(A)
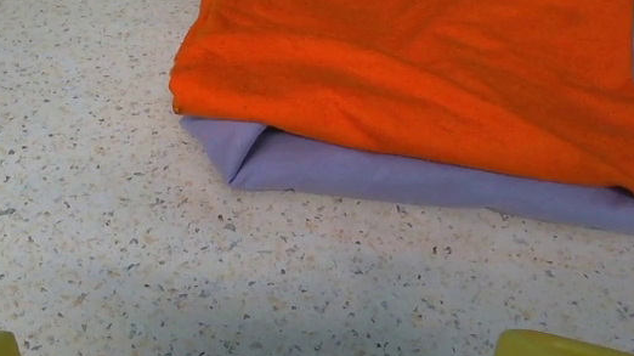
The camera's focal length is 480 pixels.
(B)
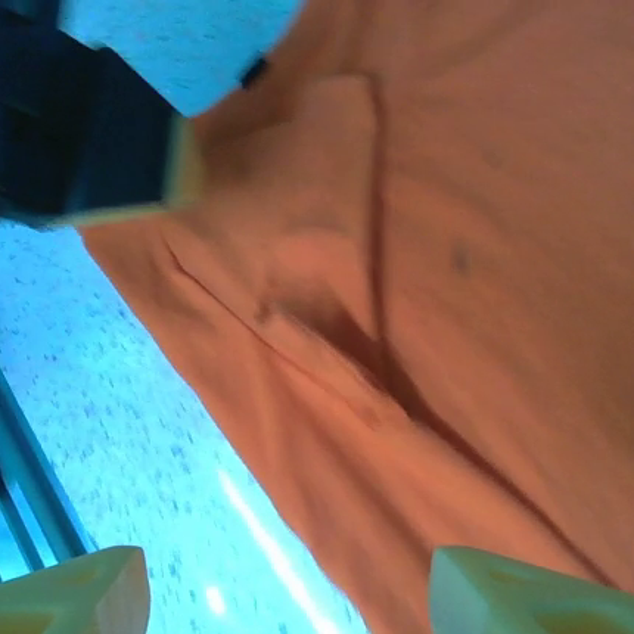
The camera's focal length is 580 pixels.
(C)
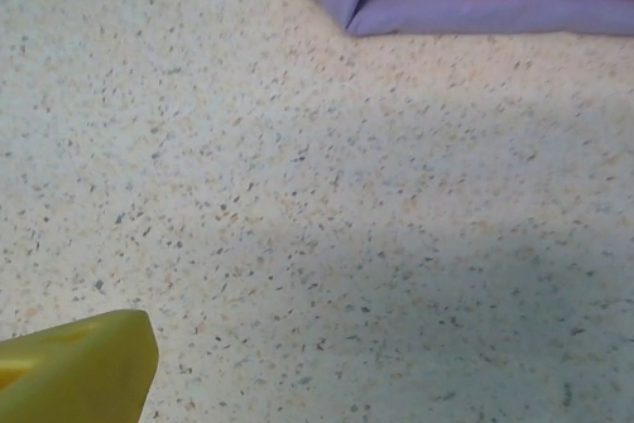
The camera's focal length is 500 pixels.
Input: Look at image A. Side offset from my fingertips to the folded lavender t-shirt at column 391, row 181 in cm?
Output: Right by 6.5 cm
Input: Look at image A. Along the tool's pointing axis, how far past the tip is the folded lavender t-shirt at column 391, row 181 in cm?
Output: 13.1 cm
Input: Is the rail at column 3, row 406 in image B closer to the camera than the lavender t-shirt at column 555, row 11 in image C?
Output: No
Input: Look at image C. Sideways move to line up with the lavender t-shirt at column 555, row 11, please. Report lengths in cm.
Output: Right by 9.0 cm
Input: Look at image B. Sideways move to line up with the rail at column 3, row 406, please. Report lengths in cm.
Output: Left by 17.0 cm
